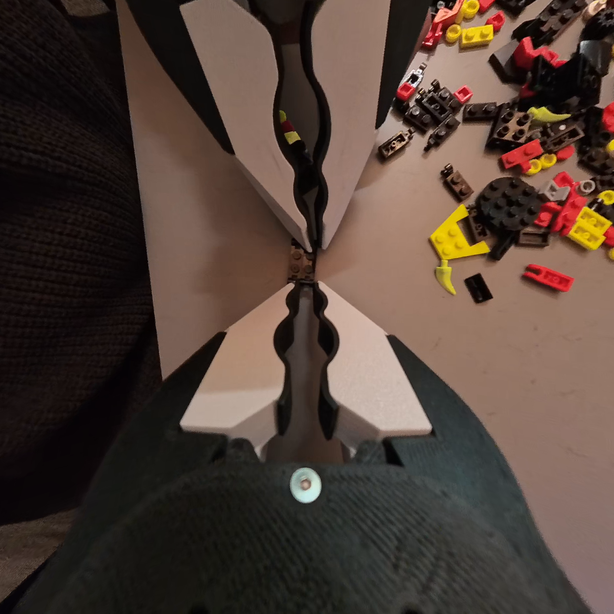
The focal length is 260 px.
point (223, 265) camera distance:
16.8 centimeters
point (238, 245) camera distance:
16.7 centimeters
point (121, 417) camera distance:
17.7 centimeters
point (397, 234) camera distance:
15.6 centimeters
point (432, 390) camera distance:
7.4 centimeters
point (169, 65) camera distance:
8.4 centimeters
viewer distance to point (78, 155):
12.9 centimeters
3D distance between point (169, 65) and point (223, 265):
9.9 centimeters
